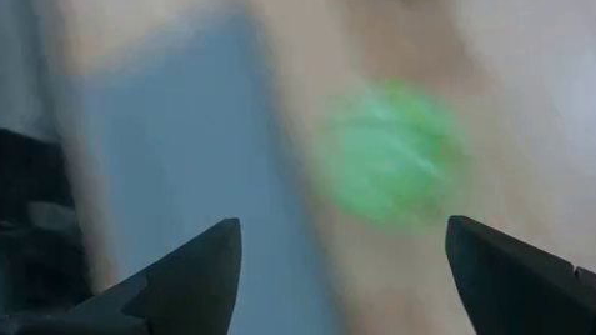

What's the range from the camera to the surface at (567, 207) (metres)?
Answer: 0.148 m
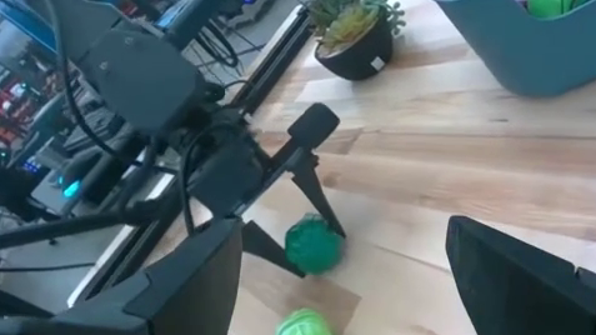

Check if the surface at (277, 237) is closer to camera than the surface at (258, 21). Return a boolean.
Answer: true
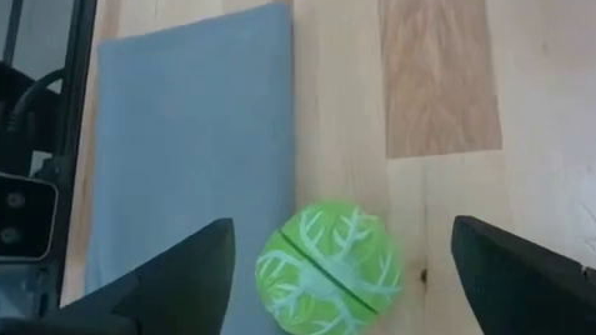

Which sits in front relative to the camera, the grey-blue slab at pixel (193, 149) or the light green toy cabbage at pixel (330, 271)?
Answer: the light green toy cabbage
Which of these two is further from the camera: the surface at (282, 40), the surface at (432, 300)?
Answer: the surface at (282, 40)
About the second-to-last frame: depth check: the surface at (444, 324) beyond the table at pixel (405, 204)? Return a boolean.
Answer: false
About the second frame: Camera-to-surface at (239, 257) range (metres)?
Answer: 0.102 m
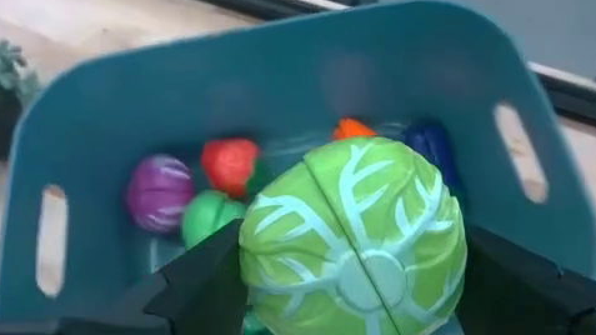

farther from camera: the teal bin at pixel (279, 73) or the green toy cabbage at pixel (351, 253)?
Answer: the teal bin
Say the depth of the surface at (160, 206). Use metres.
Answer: 0.279 m
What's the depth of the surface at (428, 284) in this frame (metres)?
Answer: 0.082 m
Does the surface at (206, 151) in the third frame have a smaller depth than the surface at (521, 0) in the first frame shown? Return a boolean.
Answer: false
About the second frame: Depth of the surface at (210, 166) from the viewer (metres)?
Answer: 0.302 m
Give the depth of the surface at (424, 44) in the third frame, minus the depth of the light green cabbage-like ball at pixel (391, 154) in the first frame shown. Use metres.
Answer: 0.027 m
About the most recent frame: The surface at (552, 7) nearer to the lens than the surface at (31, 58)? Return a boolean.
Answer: false
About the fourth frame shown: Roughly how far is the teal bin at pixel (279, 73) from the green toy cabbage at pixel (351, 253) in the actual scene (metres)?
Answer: 0.211 m
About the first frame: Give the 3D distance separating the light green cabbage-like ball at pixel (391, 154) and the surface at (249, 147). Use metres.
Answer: 0.072 m
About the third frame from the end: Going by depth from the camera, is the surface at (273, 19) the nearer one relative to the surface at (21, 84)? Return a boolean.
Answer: false
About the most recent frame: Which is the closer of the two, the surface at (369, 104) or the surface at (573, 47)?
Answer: the surface at (369, 104)
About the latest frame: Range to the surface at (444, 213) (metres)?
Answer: 0.084 m
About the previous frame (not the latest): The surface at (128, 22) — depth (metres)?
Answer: 0.258 m
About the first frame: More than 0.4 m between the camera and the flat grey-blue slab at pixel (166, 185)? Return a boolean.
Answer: false
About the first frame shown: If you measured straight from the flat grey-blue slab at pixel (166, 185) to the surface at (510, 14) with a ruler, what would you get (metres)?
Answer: 0.178 m
